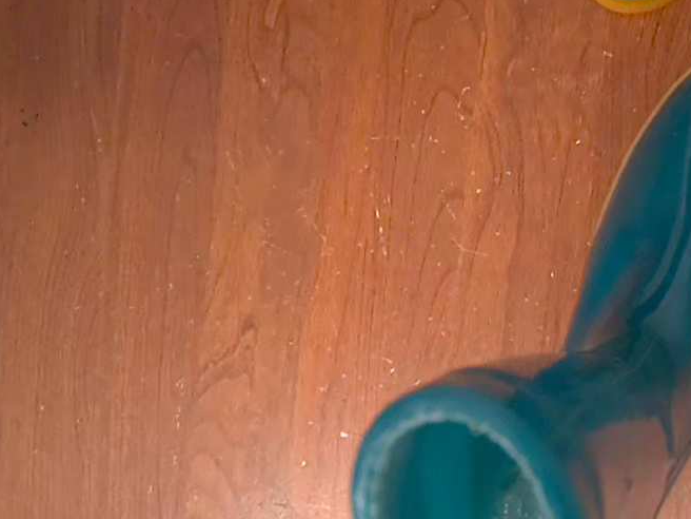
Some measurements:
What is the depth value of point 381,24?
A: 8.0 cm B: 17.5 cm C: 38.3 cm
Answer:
C
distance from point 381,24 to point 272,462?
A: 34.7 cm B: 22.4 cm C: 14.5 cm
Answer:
B
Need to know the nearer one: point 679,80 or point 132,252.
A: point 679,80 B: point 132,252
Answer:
A
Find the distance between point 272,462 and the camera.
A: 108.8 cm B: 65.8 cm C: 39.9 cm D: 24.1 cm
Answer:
C
